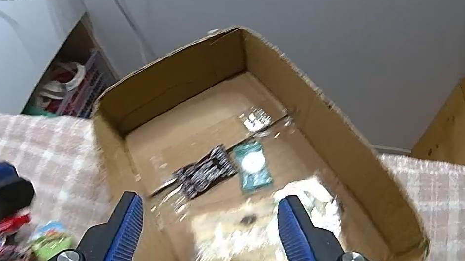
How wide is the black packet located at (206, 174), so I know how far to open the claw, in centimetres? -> Roughly 2.7 centimetres.
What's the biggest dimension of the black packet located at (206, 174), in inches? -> Probably 2.1 inches.
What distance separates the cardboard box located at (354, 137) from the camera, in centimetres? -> It's about 20.3 centimetres away.
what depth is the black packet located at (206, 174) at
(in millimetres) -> About 260 millimetres from the camera.
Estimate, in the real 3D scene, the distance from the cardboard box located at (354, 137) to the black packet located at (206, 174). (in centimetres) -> Around 12.7 centimetres.
